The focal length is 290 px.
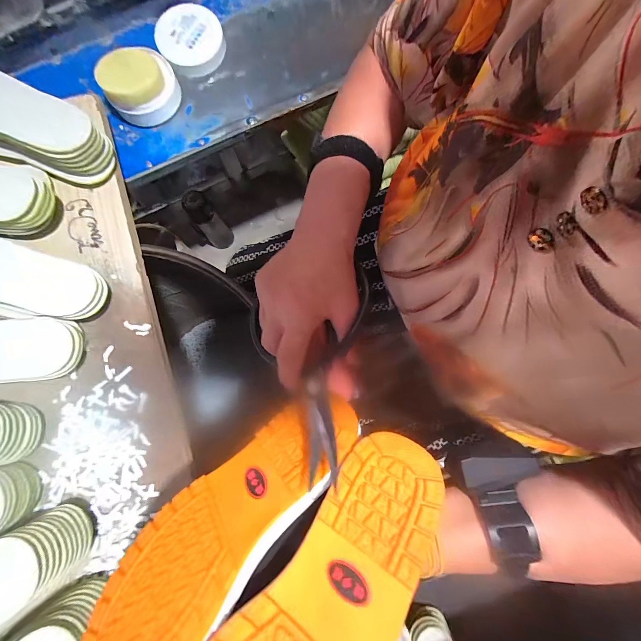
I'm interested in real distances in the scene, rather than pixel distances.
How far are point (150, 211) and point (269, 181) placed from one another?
412 mm

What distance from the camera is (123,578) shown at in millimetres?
210

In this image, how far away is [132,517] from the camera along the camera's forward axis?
0.333 m

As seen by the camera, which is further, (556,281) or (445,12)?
(445,12)

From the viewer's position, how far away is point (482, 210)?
17.6cm

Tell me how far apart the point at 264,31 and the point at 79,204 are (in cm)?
41.0

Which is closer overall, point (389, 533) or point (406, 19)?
point (389, 533)

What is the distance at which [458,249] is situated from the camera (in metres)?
0.198

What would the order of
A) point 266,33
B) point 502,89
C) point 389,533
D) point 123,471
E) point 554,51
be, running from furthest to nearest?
point 266,33, point 123,471, point 389,533, point 502,89, point 554,51

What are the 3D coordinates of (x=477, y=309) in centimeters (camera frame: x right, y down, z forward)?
(10.8, -0.8, 20.1)

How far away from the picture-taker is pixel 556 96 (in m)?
0.138

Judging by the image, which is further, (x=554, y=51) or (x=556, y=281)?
(x=556, y=281)

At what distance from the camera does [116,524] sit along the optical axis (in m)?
0.332

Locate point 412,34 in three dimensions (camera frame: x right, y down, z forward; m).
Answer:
(0.069, -0.215, 0.219)

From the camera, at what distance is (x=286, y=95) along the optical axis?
1.518ft

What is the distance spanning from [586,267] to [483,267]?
0.169 feet

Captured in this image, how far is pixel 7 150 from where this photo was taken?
1.247ft

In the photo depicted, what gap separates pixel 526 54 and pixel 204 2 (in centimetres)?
61.6

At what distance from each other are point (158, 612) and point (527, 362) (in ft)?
0.924

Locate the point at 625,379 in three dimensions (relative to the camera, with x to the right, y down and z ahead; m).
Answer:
(0.151, 0.029, 0.144)

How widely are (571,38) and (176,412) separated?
17.25 inches

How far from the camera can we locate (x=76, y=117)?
356 mm

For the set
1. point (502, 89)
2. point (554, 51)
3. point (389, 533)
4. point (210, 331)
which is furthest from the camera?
point (210, 331)
